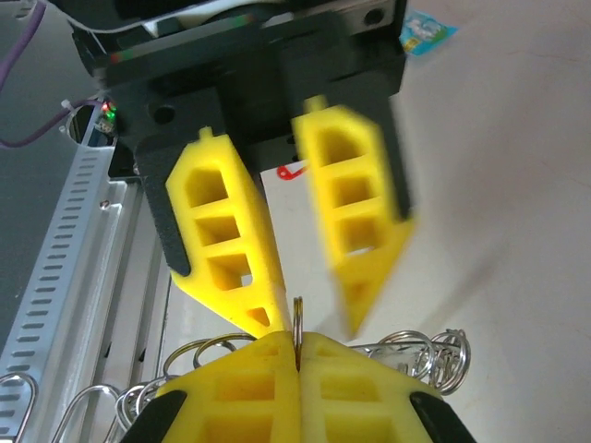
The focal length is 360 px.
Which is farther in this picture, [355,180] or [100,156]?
[100,156]

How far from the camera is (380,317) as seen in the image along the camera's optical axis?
0.972 feet

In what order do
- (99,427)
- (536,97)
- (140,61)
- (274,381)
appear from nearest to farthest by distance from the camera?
(274,381)
(140,61)
(99,427)
(536,97)

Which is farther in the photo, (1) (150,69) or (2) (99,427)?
(2) (99,427)

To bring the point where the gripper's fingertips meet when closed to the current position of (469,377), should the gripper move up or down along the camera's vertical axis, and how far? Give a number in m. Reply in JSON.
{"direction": "down", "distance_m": 0.083}

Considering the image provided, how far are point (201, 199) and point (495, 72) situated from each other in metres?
0.48

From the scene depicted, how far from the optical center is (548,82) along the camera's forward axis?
0.44 m

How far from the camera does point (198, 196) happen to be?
0.338ft

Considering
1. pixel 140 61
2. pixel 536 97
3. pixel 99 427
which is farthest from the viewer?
pixel 536 97

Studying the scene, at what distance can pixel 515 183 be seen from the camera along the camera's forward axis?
0.36 m

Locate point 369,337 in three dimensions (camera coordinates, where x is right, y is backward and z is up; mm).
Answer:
(61, -289, -92)

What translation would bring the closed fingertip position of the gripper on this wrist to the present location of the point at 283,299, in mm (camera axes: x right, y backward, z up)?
(-5, -18, 10)

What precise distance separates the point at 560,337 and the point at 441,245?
0.11 metres

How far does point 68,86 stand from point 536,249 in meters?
0.57

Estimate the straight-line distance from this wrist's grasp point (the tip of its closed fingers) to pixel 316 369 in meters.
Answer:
0.02

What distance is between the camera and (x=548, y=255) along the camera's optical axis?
31.8cm

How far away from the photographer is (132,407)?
271mm

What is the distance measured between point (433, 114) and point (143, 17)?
38.2 cm

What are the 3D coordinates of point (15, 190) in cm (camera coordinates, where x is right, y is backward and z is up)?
(-29.8, -38.5, 3.3)

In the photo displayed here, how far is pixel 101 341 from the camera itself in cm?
29.7

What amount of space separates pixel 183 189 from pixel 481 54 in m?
0.51

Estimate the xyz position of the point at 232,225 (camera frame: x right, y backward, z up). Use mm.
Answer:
(-17, -103, -1)

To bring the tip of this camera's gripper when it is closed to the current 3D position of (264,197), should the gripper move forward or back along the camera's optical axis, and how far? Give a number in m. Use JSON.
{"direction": "forward", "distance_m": 0.052}

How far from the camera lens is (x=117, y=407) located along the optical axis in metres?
0.27

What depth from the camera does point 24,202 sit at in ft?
1.23

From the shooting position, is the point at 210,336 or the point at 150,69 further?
the point at 210,336

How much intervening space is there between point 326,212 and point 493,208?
0.31 m
